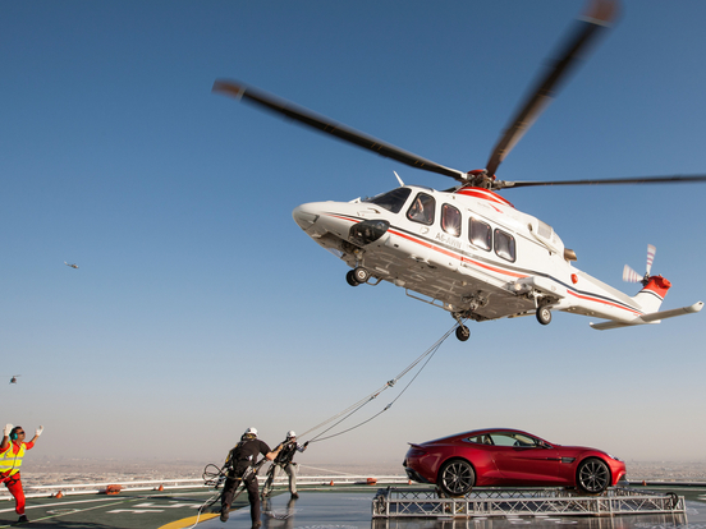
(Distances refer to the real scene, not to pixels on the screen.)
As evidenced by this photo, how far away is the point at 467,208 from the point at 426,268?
205 centimetres

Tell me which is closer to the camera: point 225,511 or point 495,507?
point 225,511

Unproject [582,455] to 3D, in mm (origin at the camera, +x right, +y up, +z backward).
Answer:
(4599, -3825, -9971)

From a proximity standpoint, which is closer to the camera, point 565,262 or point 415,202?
point 415,202

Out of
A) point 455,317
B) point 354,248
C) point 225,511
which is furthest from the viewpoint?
point 455,317

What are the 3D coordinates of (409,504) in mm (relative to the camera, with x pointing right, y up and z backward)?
(1090, -4574, -9518)

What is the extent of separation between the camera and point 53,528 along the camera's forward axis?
9225mm

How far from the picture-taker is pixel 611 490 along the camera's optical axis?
32.9 feet

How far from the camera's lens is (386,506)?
9341 millimetres

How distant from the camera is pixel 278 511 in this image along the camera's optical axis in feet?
35.5

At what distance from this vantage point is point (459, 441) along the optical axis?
10.0 metres

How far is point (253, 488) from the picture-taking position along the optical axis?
835cm

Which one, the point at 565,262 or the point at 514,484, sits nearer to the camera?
the point at 514,484

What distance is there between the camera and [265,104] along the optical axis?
10.3m

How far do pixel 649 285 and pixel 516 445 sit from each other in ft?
37.3

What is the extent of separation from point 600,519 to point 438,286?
627cm

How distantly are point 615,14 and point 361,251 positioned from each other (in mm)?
6770

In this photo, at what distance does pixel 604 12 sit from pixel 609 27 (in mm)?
269

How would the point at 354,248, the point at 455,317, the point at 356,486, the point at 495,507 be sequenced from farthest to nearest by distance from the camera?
1. the point at 356,486
2. the point at 455,317
3. the point at 354,248
4. the point at 495,507

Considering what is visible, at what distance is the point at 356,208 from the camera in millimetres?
11749

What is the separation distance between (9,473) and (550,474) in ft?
34.7

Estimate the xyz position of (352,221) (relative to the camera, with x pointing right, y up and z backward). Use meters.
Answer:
(-0.01, 0.99, -11.51)

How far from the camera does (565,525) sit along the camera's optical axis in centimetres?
871
